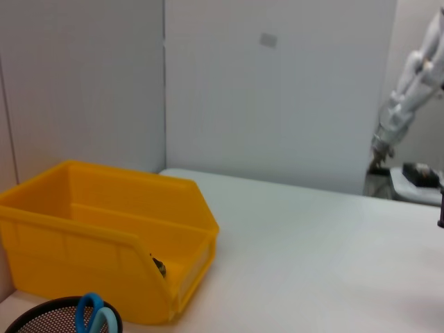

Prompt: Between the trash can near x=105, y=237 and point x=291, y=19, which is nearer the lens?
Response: It's the trash can near x=105, y=237.

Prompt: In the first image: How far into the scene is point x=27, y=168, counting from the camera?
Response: Maybe 50.6 cm.

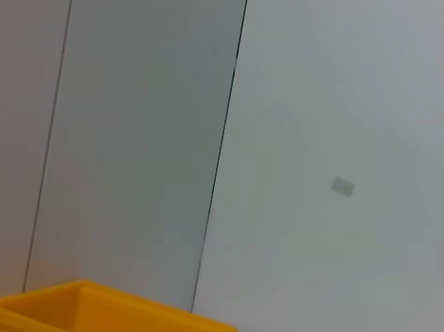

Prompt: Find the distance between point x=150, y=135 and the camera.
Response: 71.7 cm, roughly.

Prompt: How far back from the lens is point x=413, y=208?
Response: 83.9 cm, roughly.

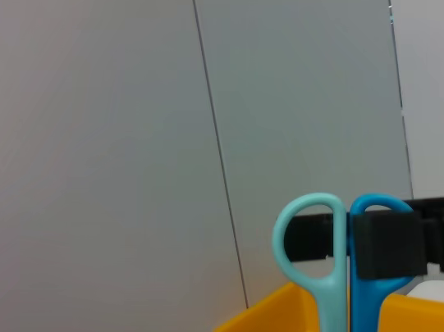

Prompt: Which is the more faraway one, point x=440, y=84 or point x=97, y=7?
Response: Point x=440, y=84 sits farther back.

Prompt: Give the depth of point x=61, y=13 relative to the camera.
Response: Roughly 37.6 cm from the viewpoint.

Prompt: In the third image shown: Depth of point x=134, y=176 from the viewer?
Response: Depth: 42.0 cm.

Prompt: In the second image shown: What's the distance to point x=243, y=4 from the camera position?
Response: About 92.3 cm.

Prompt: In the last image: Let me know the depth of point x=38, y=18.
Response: Close to 36.4 cm.

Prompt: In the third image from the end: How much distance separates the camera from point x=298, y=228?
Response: 65.6 cm.

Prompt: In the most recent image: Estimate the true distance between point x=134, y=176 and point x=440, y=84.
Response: Roughly 53.6 cm.

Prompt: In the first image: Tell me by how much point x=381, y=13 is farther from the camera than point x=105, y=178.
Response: That's about 17.0 cm.

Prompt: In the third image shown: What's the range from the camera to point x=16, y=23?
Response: Around 35.3 cm.

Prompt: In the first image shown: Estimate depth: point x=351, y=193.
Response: Close to 83.8 cm.

